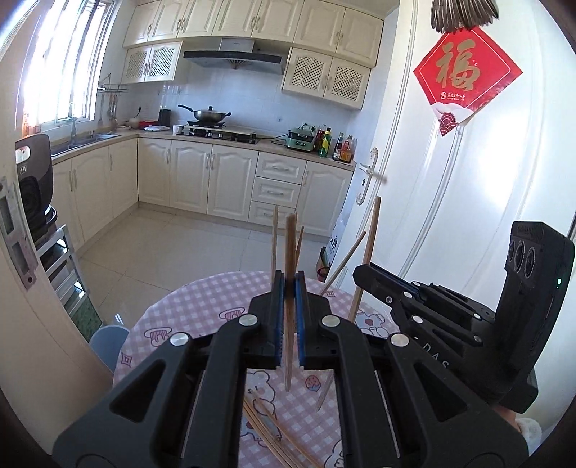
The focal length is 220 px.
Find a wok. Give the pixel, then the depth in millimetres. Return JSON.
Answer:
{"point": [208, 114], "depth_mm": 1781}
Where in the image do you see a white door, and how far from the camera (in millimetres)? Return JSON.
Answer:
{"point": [468, 172], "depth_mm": 399}
